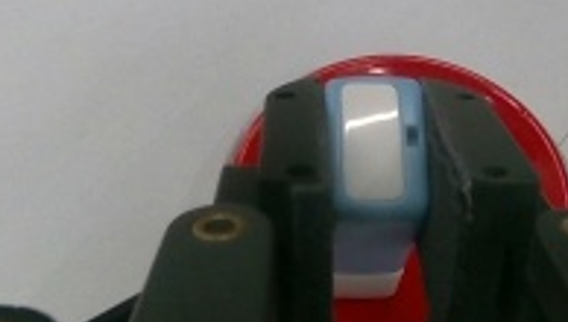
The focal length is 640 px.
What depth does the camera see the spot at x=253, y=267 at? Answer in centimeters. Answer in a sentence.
The depth of the spot at x=253, y=267 is 7.2 centimeters.
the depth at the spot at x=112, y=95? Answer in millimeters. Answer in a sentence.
The distance between the lens and the spot at x=112, y=95 is 173 millimeters.
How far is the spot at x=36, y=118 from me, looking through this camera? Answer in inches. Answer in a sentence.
Looking through the camera, the spot at x=36, y=118 is about 6.7 inches away.
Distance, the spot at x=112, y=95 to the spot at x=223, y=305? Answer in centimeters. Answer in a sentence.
The spot at x=112, y=95 and the spot at x=223, y=305 are 11.9 centimeters apart.
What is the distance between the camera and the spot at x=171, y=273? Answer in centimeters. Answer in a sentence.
Along the camera's viewing axis, the spot at x=171, y=273 is 7.1 centimeters out.
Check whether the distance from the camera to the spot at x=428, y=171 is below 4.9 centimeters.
No
